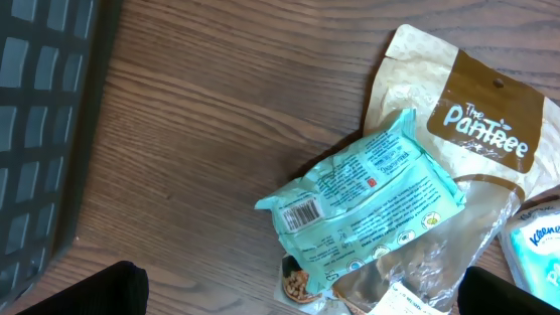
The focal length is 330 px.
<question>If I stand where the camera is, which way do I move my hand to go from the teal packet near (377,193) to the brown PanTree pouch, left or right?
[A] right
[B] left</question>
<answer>A</answer>
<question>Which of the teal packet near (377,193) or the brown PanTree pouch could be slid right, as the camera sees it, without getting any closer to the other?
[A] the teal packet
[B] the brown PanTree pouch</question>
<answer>B</answer>
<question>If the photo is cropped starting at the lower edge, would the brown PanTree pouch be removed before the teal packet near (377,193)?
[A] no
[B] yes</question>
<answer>A</answer>
